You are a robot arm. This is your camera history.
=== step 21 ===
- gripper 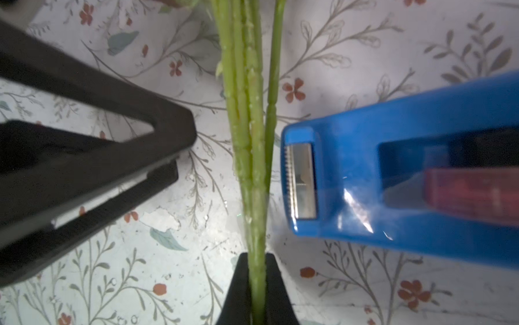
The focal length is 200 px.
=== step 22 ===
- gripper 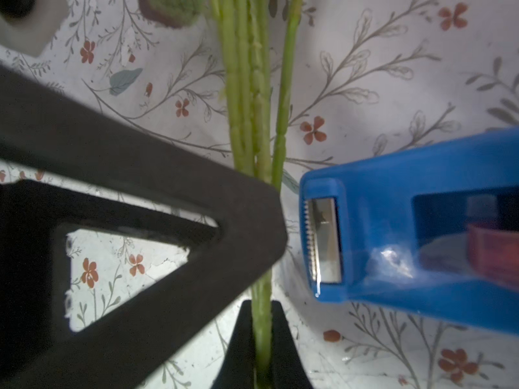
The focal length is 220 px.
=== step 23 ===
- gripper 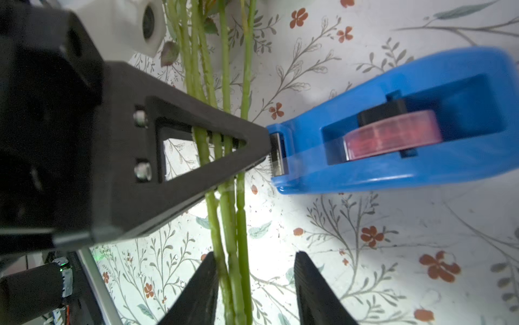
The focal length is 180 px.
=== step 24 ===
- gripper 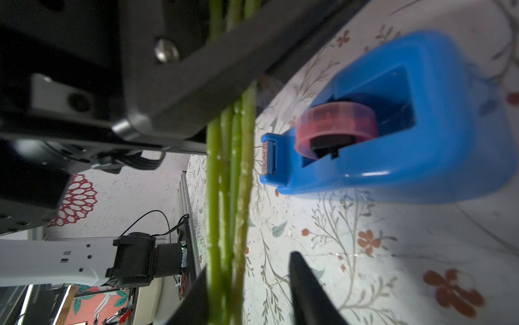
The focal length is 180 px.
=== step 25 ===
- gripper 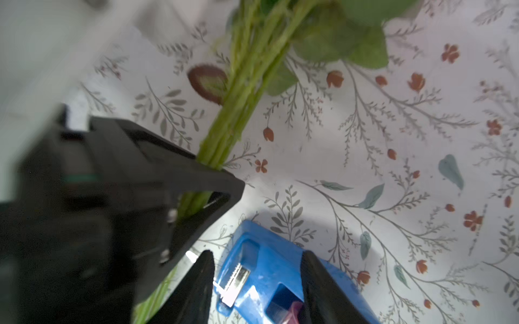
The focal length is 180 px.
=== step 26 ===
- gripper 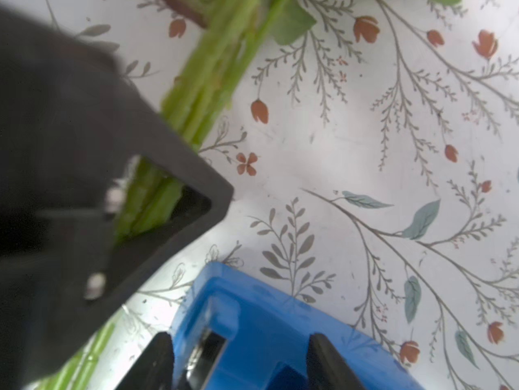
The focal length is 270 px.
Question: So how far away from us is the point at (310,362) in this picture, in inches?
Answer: 3.9 in

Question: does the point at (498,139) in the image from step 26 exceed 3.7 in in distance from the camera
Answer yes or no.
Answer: Yes

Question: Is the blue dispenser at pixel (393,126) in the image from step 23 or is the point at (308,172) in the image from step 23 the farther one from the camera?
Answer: The point at (308,172) in the image from step 23

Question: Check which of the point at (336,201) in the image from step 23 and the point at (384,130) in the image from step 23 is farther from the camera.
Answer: The point at (336,201) in the image from step 23

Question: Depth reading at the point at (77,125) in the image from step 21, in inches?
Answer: 6.4 in

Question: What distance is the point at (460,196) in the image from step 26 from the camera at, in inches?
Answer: 6.4 in

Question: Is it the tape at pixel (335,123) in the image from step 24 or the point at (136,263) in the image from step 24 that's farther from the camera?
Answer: The point at (136,263) in the image from step 24

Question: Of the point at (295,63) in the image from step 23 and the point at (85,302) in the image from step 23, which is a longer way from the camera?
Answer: The point at (85,302) in the image from step 23

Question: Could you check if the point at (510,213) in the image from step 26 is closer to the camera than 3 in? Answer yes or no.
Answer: No

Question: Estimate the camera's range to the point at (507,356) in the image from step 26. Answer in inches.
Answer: 6.5 in

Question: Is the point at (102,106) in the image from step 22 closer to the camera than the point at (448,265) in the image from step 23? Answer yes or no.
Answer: No

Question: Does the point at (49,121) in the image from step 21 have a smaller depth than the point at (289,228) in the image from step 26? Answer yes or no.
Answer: No

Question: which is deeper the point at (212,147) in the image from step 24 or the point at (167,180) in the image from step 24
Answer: The point at (167,180) in the image from step 24

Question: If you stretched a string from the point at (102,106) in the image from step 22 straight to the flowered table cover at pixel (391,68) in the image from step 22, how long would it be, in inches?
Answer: 7.7 in

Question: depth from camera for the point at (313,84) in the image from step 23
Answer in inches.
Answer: 6.0 in

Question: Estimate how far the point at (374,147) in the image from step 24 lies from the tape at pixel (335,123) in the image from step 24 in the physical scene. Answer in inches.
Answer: 0.7 in

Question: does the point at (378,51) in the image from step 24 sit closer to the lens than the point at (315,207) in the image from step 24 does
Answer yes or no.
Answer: Yes

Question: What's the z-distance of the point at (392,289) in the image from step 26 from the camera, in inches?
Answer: 6.1 in

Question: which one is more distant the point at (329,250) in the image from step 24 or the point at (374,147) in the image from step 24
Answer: The point at (329,250) in the image from step 24

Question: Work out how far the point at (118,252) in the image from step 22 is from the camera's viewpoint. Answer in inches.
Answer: 6.2 in

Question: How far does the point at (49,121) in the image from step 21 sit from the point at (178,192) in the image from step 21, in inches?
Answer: 5.9 in

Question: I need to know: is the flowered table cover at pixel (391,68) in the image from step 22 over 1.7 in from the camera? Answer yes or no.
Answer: Yes

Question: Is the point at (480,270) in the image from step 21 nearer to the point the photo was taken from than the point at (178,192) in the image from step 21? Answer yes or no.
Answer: Yes

